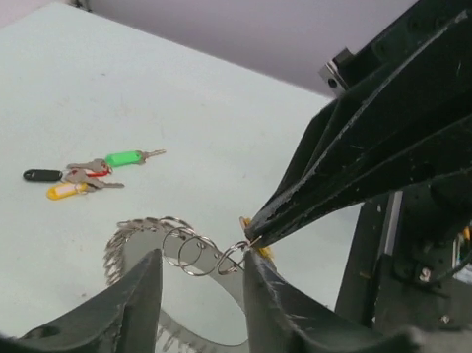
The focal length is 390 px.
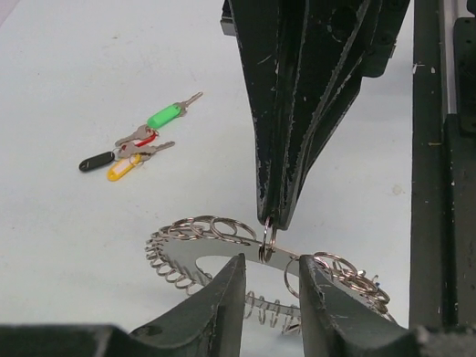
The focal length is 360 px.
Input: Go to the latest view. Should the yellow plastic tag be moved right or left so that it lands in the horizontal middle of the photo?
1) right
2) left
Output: 1
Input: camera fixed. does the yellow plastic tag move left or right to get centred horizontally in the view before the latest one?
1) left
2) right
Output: 2
